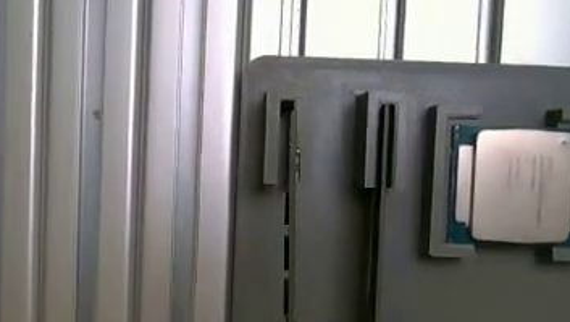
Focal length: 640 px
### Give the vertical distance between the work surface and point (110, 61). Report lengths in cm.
Approximately 0.0cm.

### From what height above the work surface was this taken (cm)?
Approximately 25.6cm.

